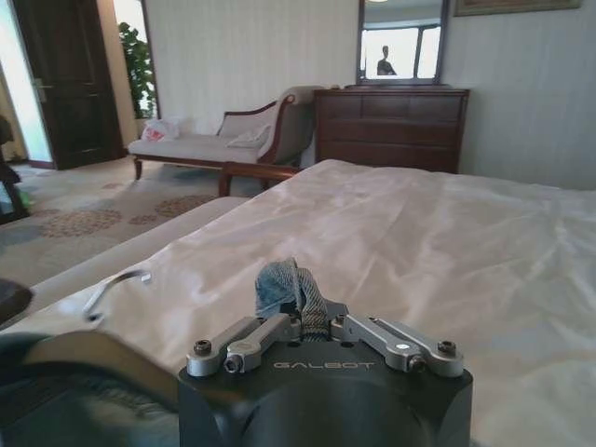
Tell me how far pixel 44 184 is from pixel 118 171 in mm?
738

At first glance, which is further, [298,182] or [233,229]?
[298,182]

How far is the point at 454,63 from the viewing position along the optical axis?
9.509 ft

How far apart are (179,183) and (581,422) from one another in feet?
11.814

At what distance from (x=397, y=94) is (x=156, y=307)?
2.598 m

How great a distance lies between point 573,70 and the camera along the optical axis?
2606mm

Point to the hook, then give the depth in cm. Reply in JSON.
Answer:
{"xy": [124, 277], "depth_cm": 67.0}

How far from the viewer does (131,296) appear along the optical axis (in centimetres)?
62.3

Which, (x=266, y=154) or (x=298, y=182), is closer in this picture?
(x=298, y=182)

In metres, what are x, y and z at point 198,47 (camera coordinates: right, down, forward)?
(-0.992, -1.866, 3.778)

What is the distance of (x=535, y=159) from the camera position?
2900mm

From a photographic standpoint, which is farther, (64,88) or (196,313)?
(64,88)

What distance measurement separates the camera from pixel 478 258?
745mm

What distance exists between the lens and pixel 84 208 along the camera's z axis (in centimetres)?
296.2

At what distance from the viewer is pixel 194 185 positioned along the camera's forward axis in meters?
3.552

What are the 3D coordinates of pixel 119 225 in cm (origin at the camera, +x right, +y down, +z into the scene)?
(-126.2, -0.5, 262.8)

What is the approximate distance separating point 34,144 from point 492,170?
4669mm

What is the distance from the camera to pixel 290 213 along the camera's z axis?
1000 mm
